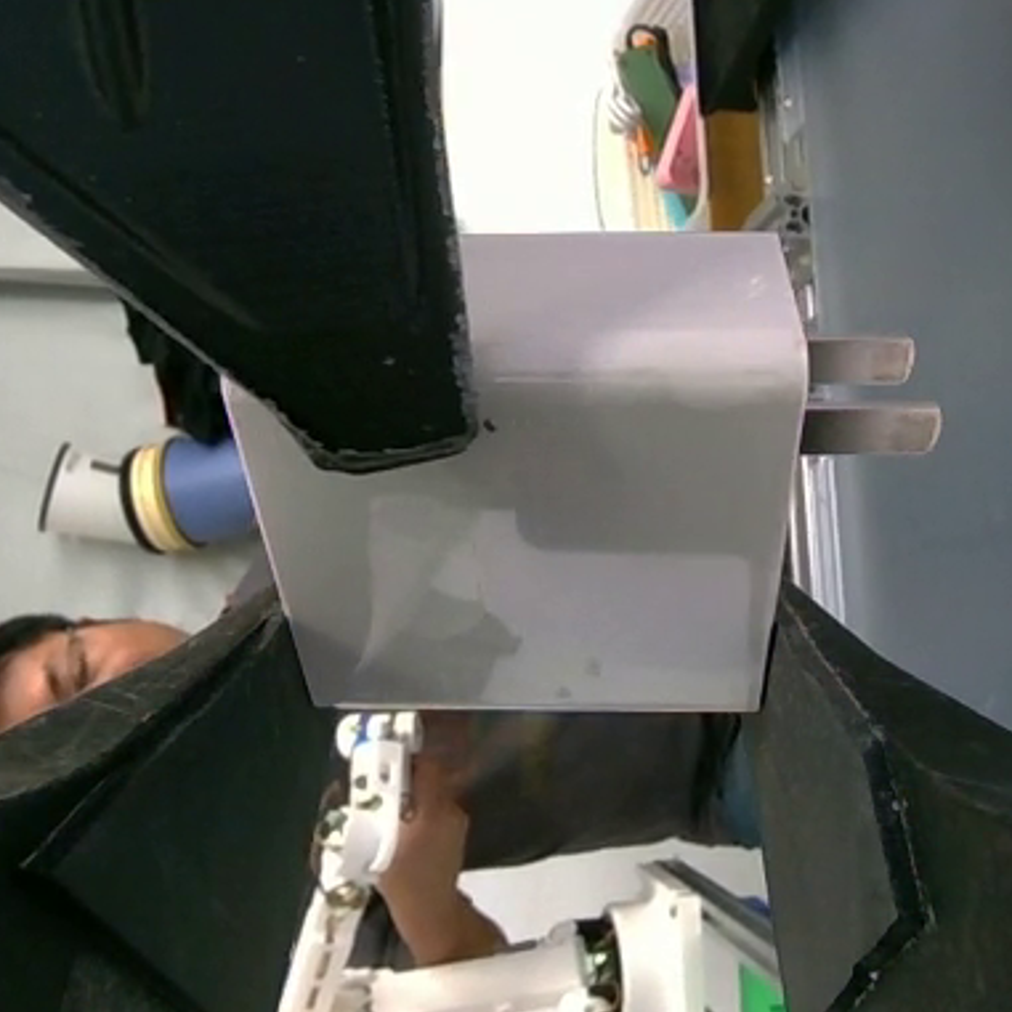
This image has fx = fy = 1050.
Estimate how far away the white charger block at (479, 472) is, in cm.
10.2
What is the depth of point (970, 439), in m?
0.55
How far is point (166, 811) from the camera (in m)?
0.08
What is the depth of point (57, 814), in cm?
6.6
